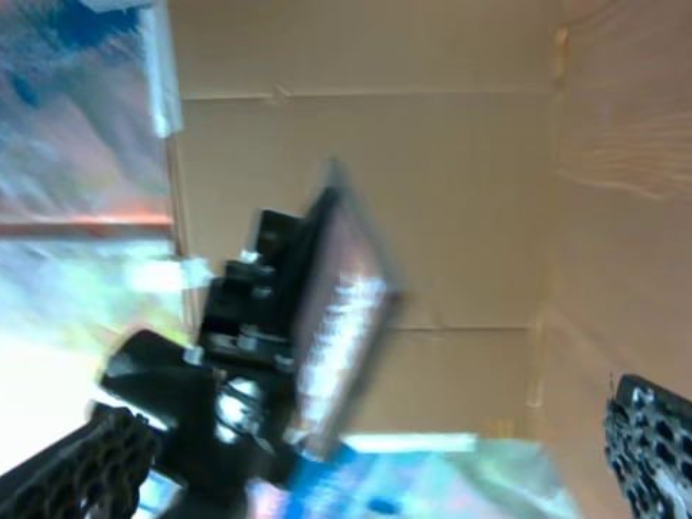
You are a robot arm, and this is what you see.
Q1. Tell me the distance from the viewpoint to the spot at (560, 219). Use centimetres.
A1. 69.0 cm.

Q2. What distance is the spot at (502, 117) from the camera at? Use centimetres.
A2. 69.5 cm.

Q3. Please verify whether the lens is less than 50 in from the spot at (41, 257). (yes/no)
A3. Yes.

